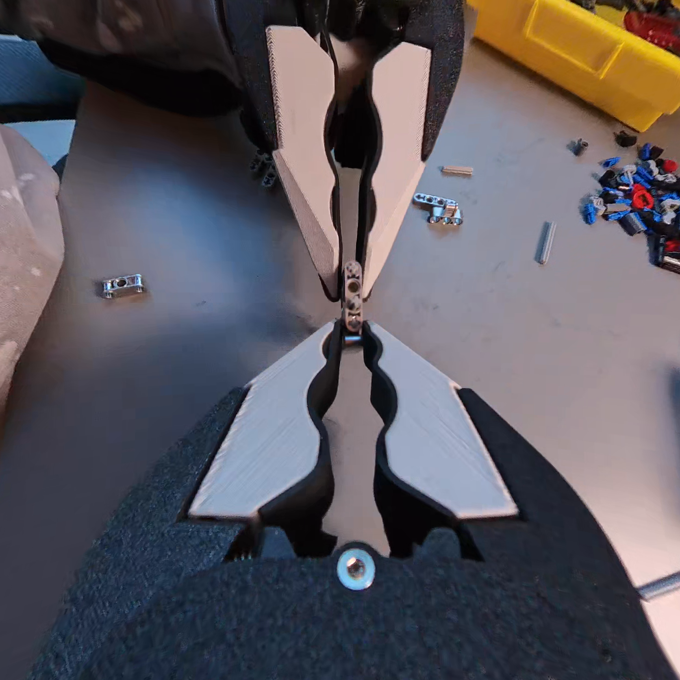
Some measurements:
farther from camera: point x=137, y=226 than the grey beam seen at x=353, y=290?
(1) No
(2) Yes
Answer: (2)
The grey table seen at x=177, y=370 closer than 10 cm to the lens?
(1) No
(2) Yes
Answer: (1)
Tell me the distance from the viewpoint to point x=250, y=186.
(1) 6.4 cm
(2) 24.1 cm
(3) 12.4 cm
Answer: (2)
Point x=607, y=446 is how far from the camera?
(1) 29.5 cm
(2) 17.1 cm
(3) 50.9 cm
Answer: (2)
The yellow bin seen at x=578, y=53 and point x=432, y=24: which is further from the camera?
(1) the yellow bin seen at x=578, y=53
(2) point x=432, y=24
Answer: (1)
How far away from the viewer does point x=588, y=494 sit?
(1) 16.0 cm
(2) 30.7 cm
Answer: (1)
